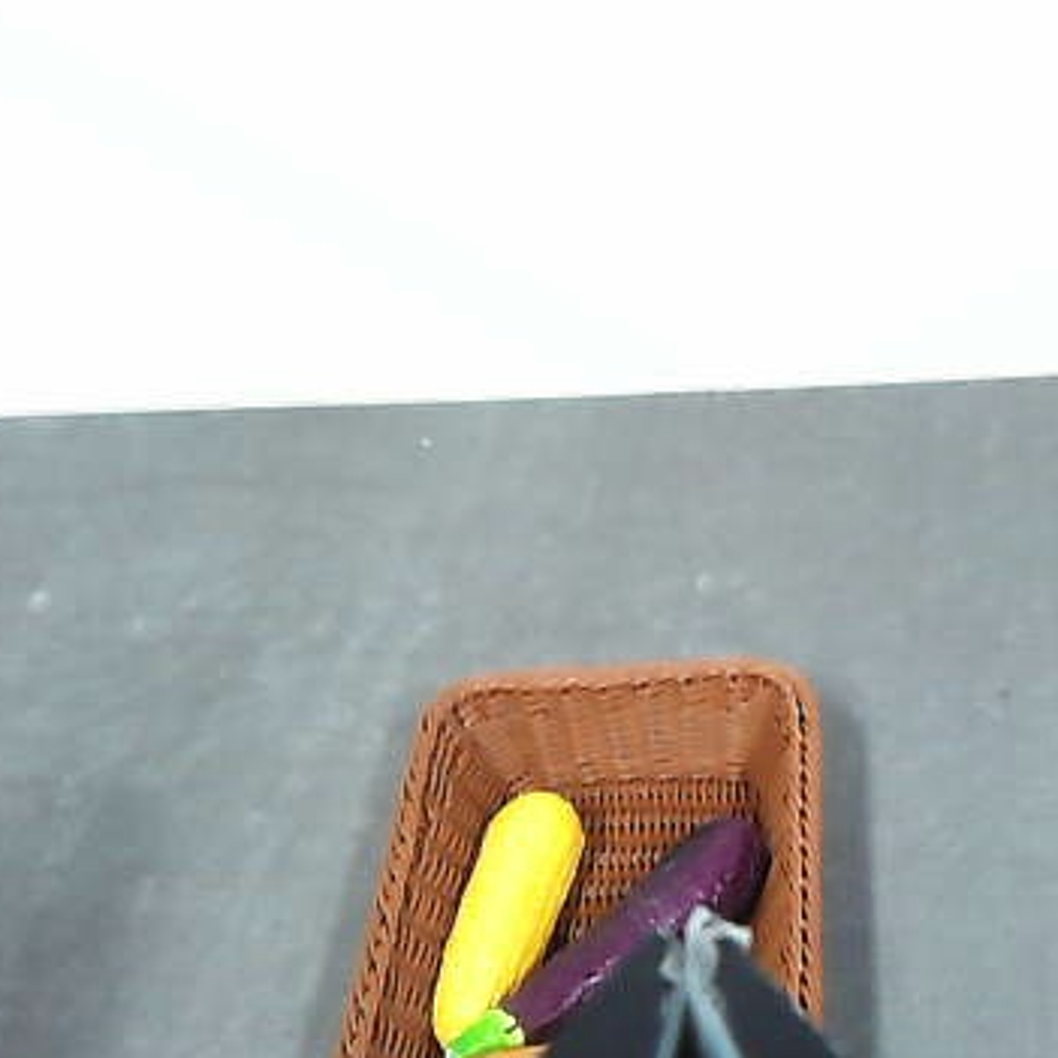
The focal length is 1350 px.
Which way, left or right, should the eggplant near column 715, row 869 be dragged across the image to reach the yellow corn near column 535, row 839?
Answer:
left
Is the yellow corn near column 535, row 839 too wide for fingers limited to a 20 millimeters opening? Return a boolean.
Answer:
true
